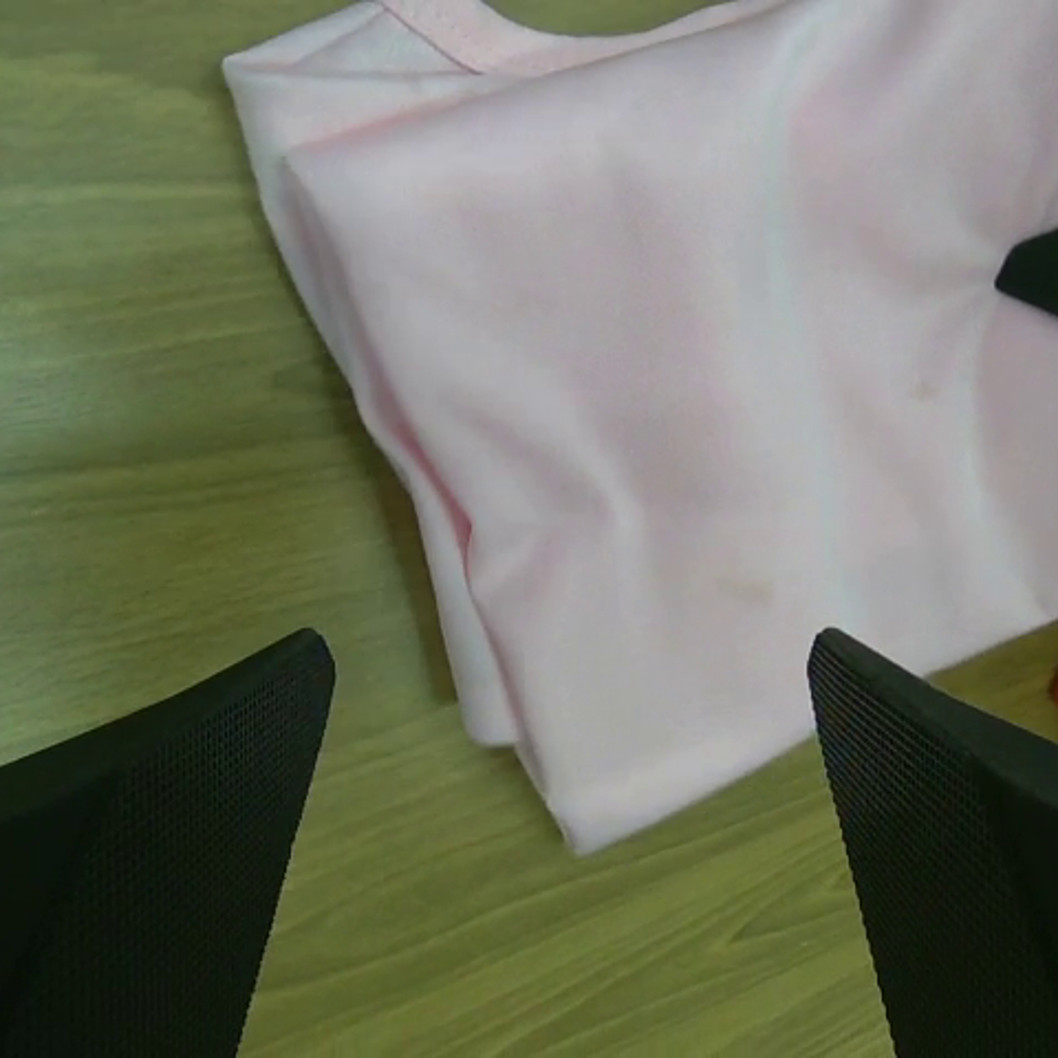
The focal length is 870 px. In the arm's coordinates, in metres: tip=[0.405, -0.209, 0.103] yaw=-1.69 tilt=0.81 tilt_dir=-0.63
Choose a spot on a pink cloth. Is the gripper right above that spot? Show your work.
Pink cloth: at (706, 395)
Going straight down, the gripper lands at: (453, 576)
Gap right in the picture: about 0.064 m
Gap up in the picture: about 0.042 m
Picture right, in the arm's axes = (cos(yaw), sin(yaw)) = (cos(-1.69), sin(-1.69)) = (-0.119, -0.993)
Picture up, in the arm's axes = (-sin(yaw), cos(yaw)) = (0.993, -0.119)
Move = gap right * picture right + gap up * picture up = 0.064 * (-0.119, -0.993) + 0.042 * (0.993, -0.119) = (0.034, -0.069) m
Target = tip + move = (0.405, -0.209) + (0.034, -0.069) = (0.439, -0.278) m
Distance to move = sqrt(0.034^2 + (-0.069)^2) = 0.077 m
Lined up (within 0.02 m)? 0.077 >= 0.02, so no
